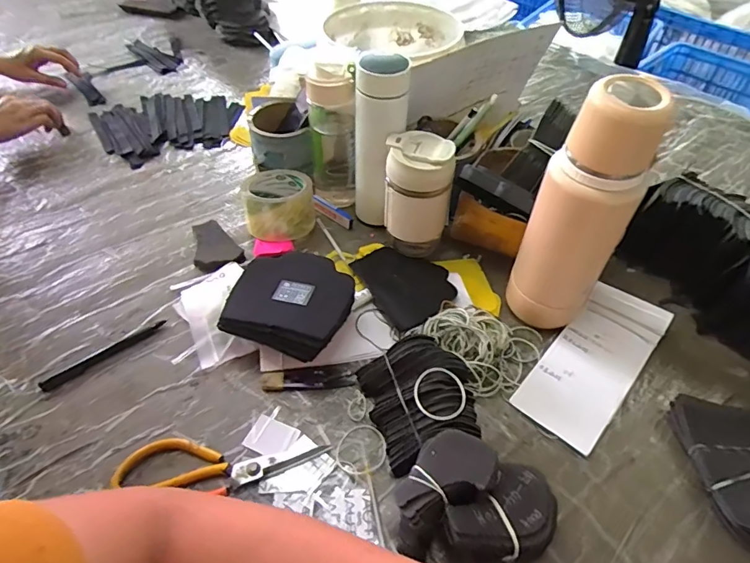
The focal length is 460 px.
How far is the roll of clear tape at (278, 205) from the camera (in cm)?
64.9
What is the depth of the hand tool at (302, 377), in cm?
50.8
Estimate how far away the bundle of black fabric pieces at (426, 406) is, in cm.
46.7
